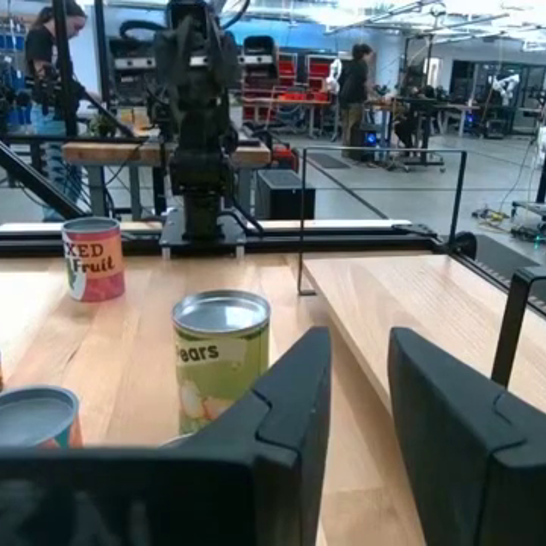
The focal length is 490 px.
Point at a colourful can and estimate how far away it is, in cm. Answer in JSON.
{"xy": [91, 234], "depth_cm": 54.2}
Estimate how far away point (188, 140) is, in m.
0.671
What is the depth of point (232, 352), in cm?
29.2
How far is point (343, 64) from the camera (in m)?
4.200
